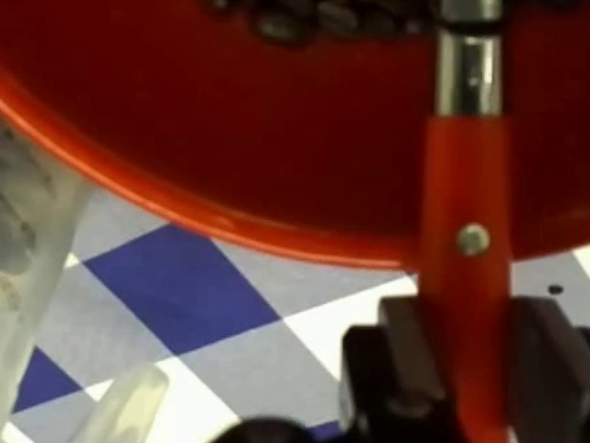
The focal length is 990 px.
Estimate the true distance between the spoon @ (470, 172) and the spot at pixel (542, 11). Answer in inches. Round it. distance from the spoon @ (470, 172) to the spot at pixel (542, 11) is roughly 2 inches
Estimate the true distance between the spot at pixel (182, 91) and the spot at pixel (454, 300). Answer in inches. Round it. distance from the spot at pixel (182, 91) to the spot at pixel (454, 300) is roughly 3 inches
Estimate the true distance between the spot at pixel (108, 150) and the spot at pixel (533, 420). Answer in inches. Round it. distance from the spot at pixel (108, 150) to the spot at pixel (533, 420) is roughly 3 inches
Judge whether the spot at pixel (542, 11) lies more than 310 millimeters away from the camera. no
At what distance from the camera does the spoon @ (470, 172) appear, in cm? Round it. From the viewpoint of this photo, the spoon @ (470, 172) is 15 centimeters away.
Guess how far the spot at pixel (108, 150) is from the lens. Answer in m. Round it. The camera is separated from the spot at pixel (108, 150) by 0.17 meters.
